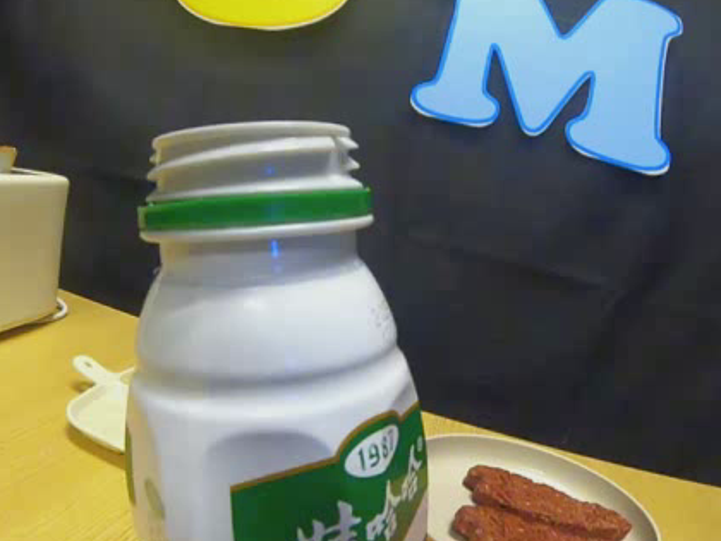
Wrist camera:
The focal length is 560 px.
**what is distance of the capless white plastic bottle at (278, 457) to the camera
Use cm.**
about 7.7 centimeters

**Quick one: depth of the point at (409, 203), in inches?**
about 27.9 inches

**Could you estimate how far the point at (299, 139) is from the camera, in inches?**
about 3.5 inches

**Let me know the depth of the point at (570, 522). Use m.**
about 0.322 meters

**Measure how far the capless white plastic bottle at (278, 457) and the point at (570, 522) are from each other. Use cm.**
about 33.0 centimeters

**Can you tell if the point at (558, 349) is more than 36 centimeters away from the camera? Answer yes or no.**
yes

